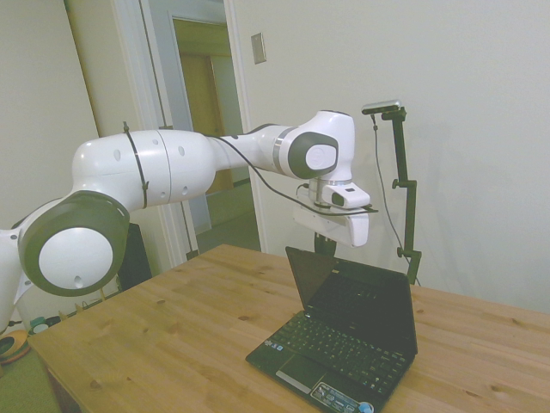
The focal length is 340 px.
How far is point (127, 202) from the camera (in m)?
0.442
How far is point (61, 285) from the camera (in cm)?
36.0
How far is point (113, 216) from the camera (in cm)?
39.9
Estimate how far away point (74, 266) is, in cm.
35.8
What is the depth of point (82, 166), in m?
0.419
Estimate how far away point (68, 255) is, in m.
0.355
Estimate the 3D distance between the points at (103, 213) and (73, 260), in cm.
6.0
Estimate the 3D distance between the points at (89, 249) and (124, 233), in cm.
4.8
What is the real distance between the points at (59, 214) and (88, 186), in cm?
6.1
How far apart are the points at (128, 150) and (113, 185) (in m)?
0.049
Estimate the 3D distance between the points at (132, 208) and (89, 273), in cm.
11.2
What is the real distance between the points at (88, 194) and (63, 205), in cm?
2.8
